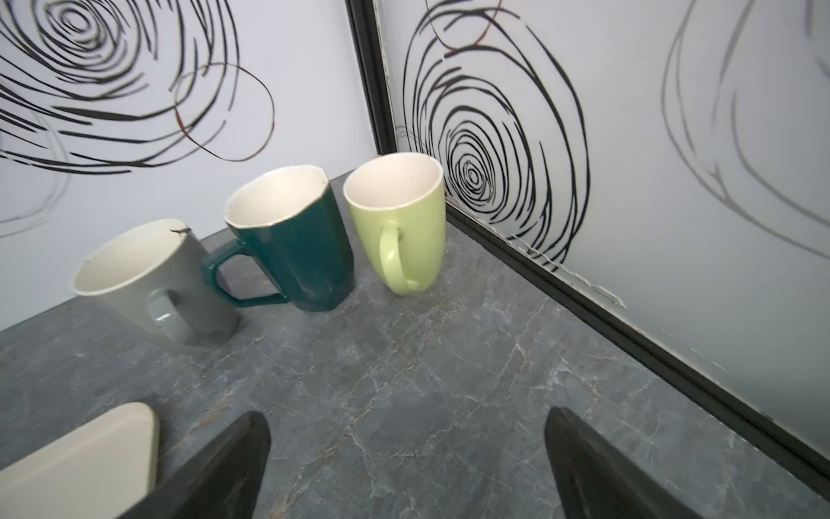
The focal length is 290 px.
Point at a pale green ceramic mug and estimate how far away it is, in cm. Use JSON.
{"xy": [393, 190], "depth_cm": 27.5}
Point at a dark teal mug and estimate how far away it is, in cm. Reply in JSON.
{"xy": [283, 220], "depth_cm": 20.1}
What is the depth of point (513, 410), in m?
0.198
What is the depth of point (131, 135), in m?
0.365
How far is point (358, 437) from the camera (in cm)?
20.3
